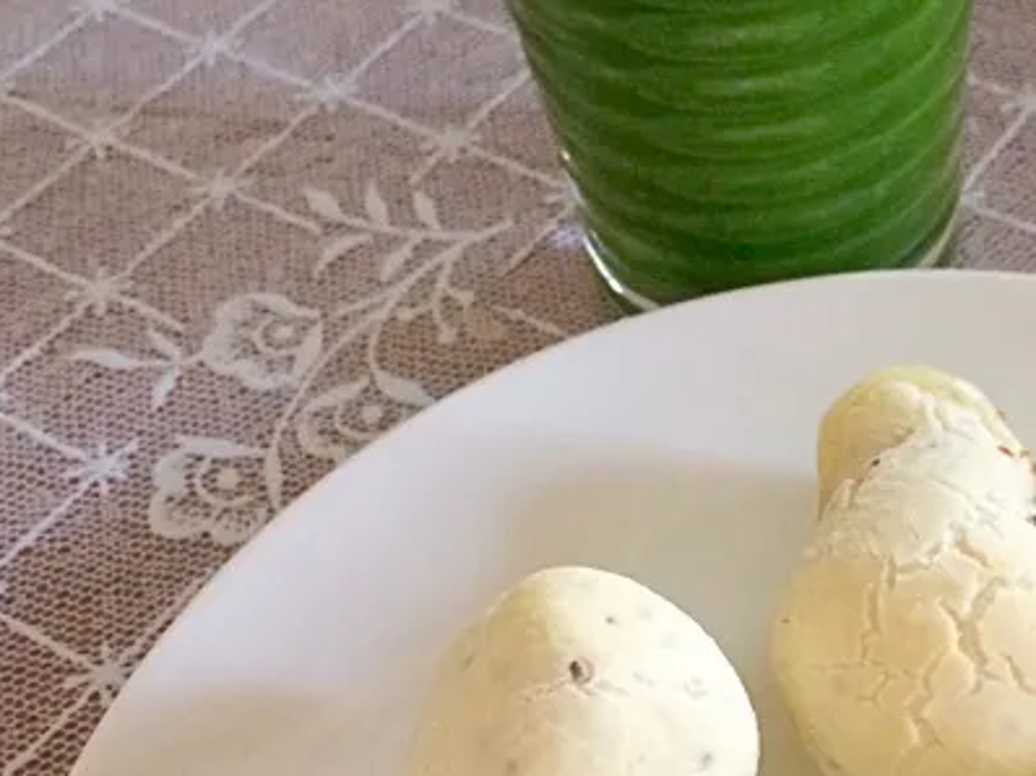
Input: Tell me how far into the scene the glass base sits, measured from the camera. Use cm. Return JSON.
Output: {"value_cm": 51.3}
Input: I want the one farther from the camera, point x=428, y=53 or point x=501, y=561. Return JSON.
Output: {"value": "point x=428, y=53"}
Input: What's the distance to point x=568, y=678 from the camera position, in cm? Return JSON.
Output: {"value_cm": 39.0}
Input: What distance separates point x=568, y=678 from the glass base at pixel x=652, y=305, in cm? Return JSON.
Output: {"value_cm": 13.3}
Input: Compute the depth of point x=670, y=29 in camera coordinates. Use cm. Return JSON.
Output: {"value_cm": 45.8}
